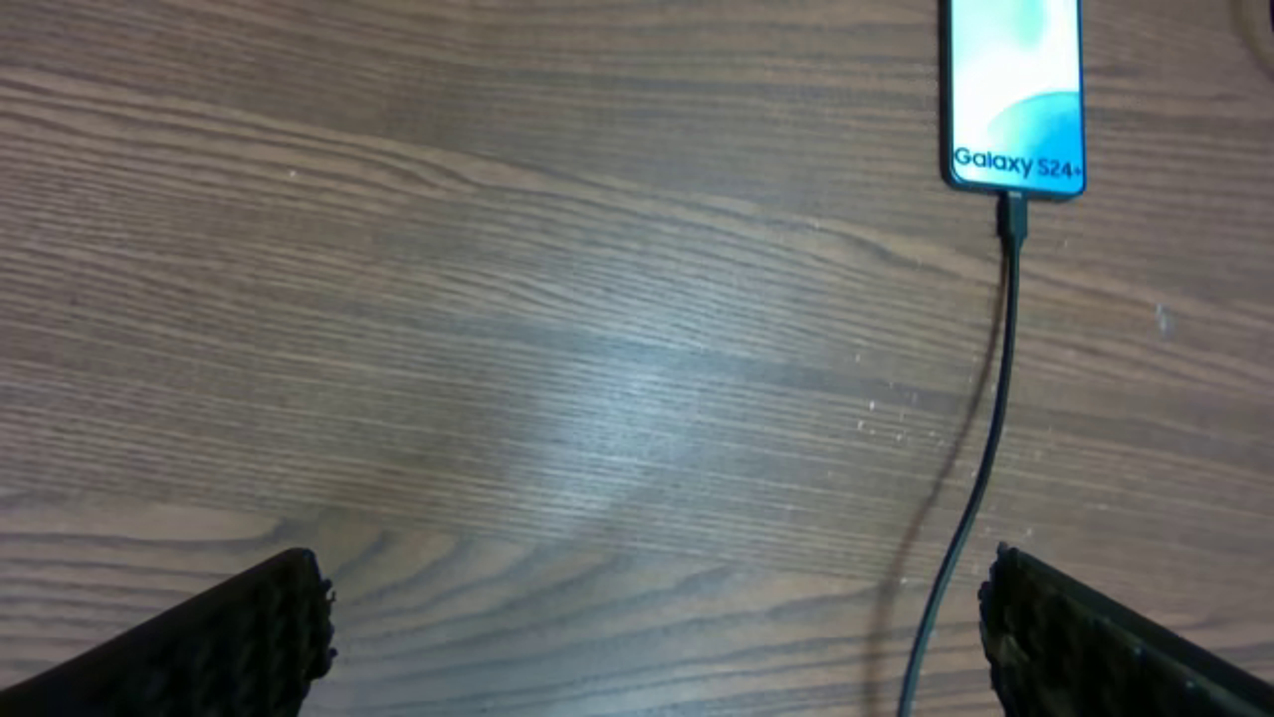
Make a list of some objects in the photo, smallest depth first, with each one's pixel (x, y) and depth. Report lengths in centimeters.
1. black charging cable: [1012, 208]; 31.6 cm
2. black smartphone: [1014, 102]; 32.2 cm

